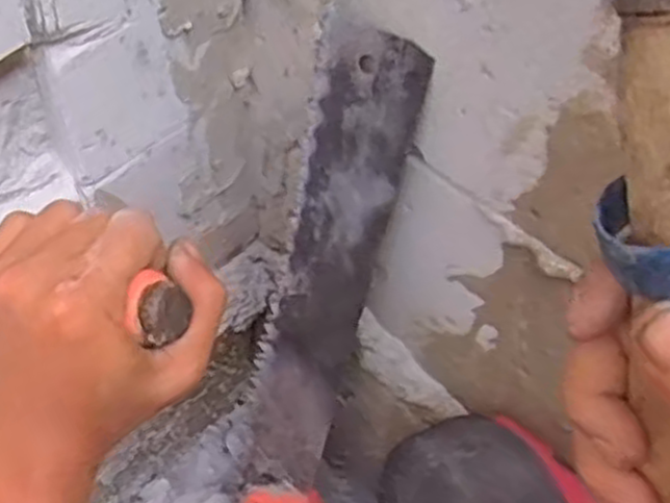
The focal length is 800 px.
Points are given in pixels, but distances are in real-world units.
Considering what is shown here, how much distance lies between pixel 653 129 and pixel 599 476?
118mm

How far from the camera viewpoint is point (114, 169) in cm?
48.7

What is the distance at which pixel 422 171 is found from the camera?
496mm

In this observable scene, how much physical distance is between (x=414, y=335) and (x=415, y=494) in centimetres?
13.3

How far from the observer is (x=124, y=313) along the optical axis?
0.30 meters

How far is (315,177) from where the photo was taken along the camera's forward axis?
509 mm

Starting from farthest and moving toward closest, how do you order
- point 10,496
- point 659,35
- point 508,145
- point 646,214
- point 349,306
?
point 349,306 → point 508,145 → point 10,496 → point 646,214 → point 659,35

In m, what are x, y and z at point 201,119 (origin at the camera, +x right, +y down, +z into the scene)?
(-0.089, -0.088, 0.526)

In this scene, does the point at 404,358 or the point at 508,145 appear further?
the point at 404,358

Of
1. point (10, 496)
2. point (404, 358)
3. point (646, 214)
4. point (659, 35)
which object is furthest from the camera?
point (404, 358)

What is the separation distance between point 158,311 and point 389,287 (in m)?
0.31

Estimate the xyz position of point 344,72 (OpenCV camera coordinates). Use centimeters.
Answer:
(0.4, -10.2, 46.6)

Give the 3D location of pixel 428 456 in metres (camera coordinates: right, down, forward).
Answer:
(0.056, 0.128, 0.520)

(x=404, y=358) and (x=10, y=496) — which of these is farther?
(x=404, y=358)

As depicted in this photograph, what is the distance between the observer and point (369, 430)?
718mm

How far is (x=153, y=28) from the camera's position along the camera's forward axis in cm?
44.1

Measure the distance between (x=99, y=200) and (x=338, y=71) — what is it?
0.17 metres

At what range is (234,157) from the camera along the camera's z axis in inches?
23.20

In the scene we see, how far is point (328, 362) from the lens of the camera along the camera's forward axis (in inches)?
23.14

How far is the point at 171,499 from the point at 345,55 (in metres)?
0.52

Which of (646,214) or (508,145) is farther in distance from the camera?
(508,145)

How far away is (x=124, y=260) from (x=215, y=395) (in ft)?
1.64

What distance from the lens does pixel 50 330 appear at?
0.28 m
